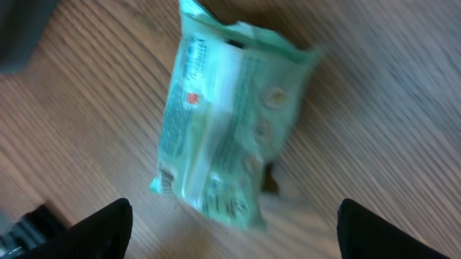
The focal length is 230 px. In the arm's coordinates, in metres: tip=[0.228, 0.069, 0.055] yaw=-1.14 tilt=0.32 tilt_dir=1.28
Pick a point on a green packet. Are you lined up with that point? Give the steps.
Green packet: pixel (242, 71)
Where the gripper would land: (245, 180)
Offset right in the image ≈ -0.001 m
Offset up in the image ≈ 0.057 m
Image right, in the arm's axes = (cos(yaw), sin(yaw)) = (cos(-1.14), sin(-1.14)) = (0.418, -0.909)
Image up, in the arm's axes = (-sin(yaw), cos(yaw)) = (0.909, 0.418)
Move = offset right × image right + offset up × image up = -0.001 × (0.418, -0.909) + 0.057 × (0.909, 0.418) = (0.051, 0.025) m
Goal = tip + move = (0.228, 0.069) + (0.051, 0.025) = (0.279, 0.094) m
Length of the move = √(0.051² + 0.025²) = 0.057 m
Lined up (within 0.02 m)? 0.057 ≥ 0.02, so no
